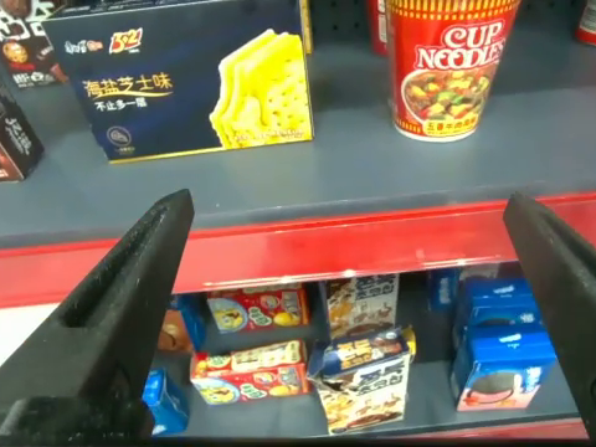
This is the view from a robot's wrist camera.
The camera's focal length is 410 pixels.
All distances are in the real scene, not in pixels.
Any idea how far pixel column 11, row 309 is from pixel column 210, row 20?
About 22.3 centimeters

How far is pixel column 210, row 20 from me, looking through this camera?
About 24.5 centimeters

Please tell me the depth of pixel column 11, row 309 as seen from the camera.
About 26.9 centimeters

